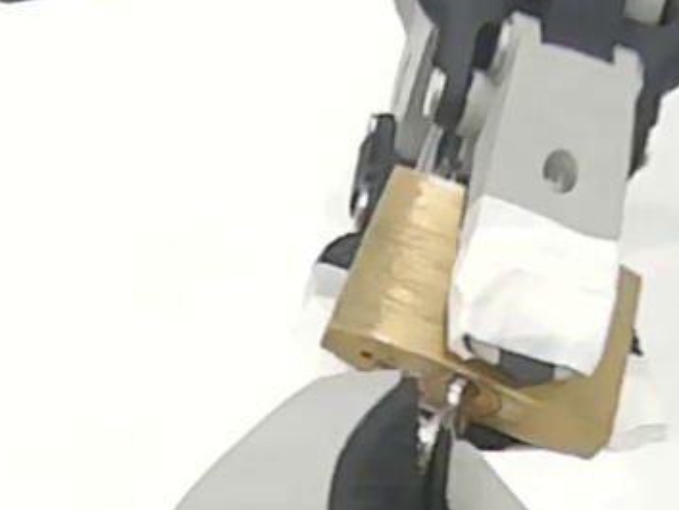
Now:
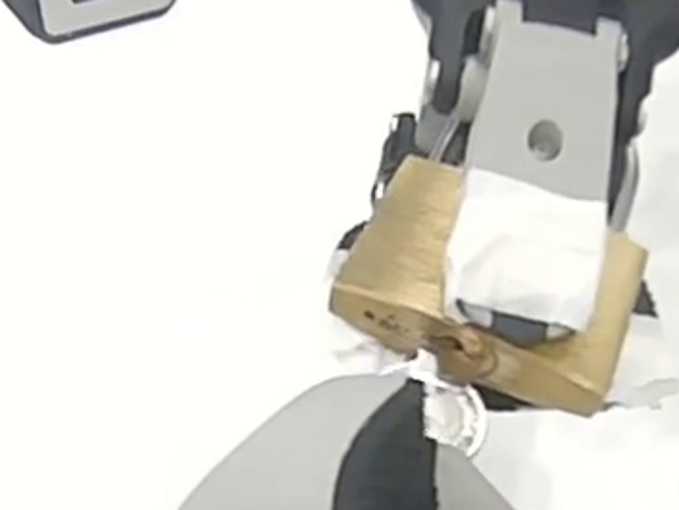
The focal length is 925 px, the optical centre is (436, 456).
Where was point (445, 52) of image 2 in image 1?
[452, 64]
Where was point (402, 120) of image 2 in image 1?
[382, 121]
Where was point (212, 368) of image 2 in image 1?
[132, 349]
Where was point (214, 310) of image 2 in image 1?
[136, 288]
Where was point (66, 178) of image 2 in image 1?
out of view
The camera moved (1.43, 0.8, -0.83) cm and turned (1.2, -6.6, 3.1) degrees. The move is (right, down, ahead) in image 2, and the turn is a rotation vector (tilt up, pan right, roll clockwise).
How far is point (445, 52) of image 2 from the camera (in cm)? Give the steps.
In image 1: (452, 64)
Lens distortion: small
Without the rotation = (452, 64) rotated by (-1.2, 6.6, -3.1) degrees = (538, 81)
Disparity in x = 538 − 445 = 93 px
Pixels from centre = 538 − 436 = 102 px
Depth = (focal length × move right − pixels from centre × move ahead) / disparity = (925 × 1.43 − 102 × (-0.83)) / 93 = (1322.75 − (-84.66)) / 93 = 1407.41 / 93 = 15.1 cm
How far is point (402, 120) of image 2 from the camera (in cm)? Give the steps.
In image 1: (382, 121)
Lens distortion: small
Without the rotation = (382, 121) rotated by (-1.2, 6.6, -3.1) degrees = (471, 144)
Disparity in x = 471 − 402 = 69 px
Pixels from centre = 471 − 436 = 35 px
Depth = (focal length × move right − pixels from centre × move ahead) / disparity = (925 × 1.43 − 35 × (-0.83)) / 69 = (1322.75 − (-29.05)) / 69 = 1351.8 / 69 = 19.6 cm
